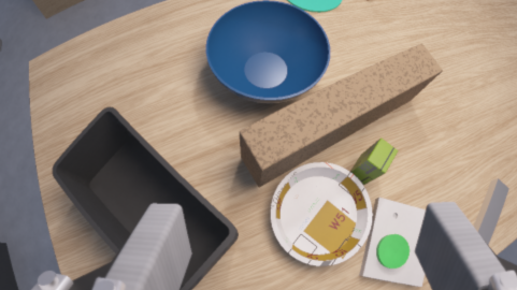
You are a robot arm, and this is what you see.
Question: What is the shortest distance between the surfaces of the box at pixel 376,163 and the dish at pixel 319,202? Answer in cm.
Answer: 0.4cm

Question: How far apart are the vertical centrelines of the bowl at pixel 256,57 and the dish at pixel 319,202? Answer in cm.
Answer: 18.4cm

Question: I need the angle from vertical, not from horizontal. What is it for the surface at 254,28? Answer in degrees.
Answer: 42°

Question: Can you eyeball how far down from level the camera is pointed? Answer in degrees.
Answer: 72°

